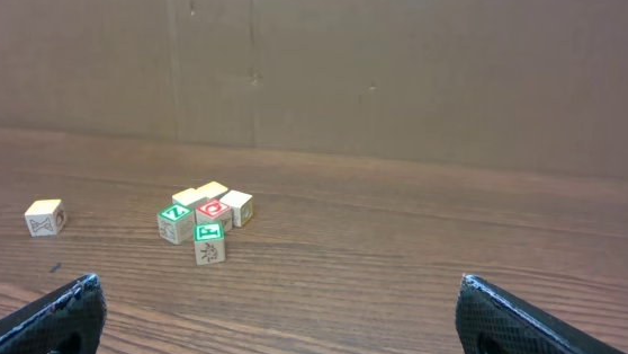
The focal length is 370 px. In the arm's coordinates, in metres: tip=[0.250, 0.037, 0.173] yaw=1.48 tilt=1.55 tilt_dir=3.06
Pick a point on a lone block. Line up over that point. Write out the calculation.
Lone block: pixel (46, 218)
Going straight down, the gripper lands: below the picture
Gap right in the picture: about -0.267 m
Gap up in the picture: about 0.271 m
Picture right, in the arm's axes = (cos(yaw), sin(yaw)) = (cos(1.48), sin(1.48)) = (0.091, 0.996)
Picture up, in the arm's axes = (-sin(yaw), cos(yaw)) = (-0.996, 0.091)
Move = gap right * picture right + gap up * picture up = -0.267 * (0.091, 0.996) + 0.271 * (-0.996, 0.091) = (-0.294, -0.241) m
Goal = tip + move = (0.250, 0.037) + (-0.294, -0.241) = (-0.044, -0.204) m
Distance to move = sqrt((-0.294)^2 + (-0.241)^2) = 0.380 m
Already lined up (within 0.02 m)? 0.380 >= 0.02, so no
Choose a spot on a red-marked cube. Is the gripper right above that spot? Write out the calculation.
Red-marked cube: pixel (215, 208)
Going straight down, the gripper lands: below the picture
Gap right in the picture: about -0.074 m
Gap up in the picture: about 0.285 m
Picture right, in the arm's axes = (cos(yaw), sin(yaw)) = (cos(1.48), sin(1.48)) = (0.091, 0.996)
Picture up, in the arm's axes = (-sin(yaw), cos(yaw)) = (-0.996, 0.091)
Move = gap right * picture right + gap up * picture up = -0.074 * (0.091, 0.996) + 0.285 * (-0.996, 0.091) = (-0.291, -0.048) m
Goal = tip + move = (0.250, 0.037) + (-0.291, -0.048) = (-0.041, -0.011) m
Distance to move = sqrt((-0.291)^2 + (-0.048)^2) = 0.295 m
Lined up (within 0.02 m)? 0.295 >= 0.02, so no
